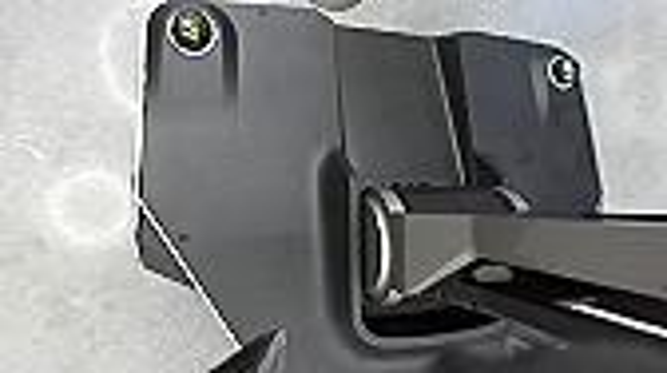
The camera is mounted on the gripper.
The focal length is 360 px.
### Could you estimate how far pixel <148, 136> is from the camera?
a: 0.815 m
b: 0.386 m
b: 0.386 m

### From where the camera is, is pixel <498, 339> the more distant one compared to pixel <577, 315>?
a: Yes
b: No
a: Yes

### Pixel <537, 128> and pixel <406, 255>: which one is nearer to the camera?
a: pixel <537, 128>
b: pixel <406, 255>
b: pixel <406, 255>

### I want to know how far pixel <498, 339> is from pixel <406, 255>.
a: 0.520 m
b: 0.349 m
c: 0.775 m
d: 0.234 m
d: 0.234 m

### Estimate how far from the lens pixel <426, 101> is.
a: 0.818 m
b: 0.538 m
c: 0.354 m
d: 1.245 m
b: 0.538 m

